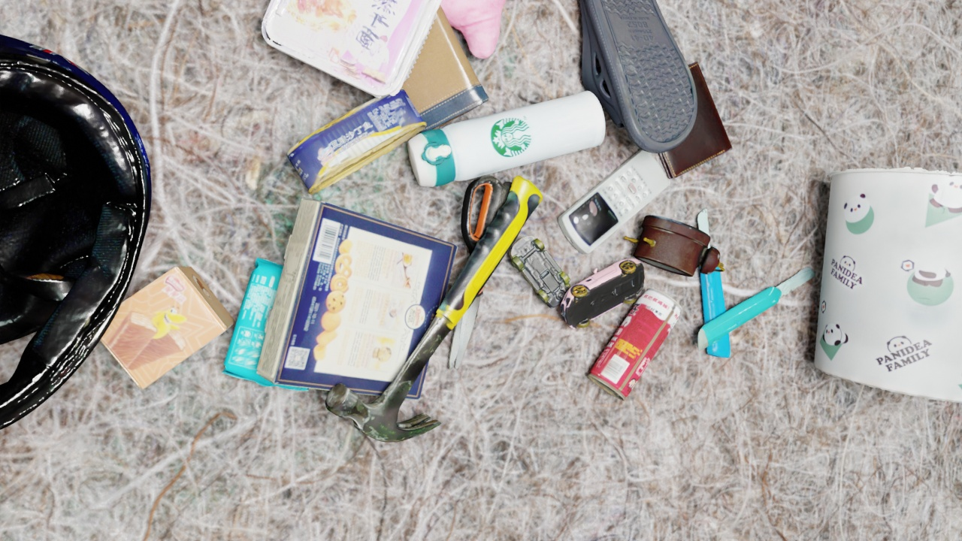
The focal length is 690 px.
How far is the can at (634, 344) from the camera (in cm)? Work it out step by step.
Opposite edges: (667, 296), (604, 389)
True size parallel to the image plane ≈ 13.6 cm
Size in the image = √((667 − 604)² + (389 − 296)²) = 112 px
Distance = focal length × true size / size in the image = 690 × 13.6 / 112 = 83.8 cm
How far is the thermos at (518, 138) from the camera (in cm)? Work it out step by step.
Opposite edges: (410, 164), (604, 113)
True size parallel to the image plane ≈ 22.7 cm
Size in the image = √((604 − 410)² + (164 − 113)²) = 201 px
Distance = focal length × true size / size in the image = 690 × 22.7 / 201 = 77.9 cm
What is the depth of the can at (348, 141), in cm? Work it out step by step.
Opposite edges: (297, 173), (412, 105)
True size parallel to the image plane ≈ 14.3 cm
Size in the image = √((412 − 297)² + (173 − 105)²) = 134 px
Distance = focal length × true size / size in the image = 690 × 14.3 / 134 = 73.6 cm
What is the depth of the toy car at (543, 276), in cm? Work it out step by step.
Opposite edges: (516, 240), (563, 297)
True size parallel to the image plane ≈ 8.6 cm
Size in the image = √((563 − 516)² + (297 − 240)²) = 74 px
Distance = focal length × true size / size in the image = 690 × 8.6 / 74 = 80.2 cm
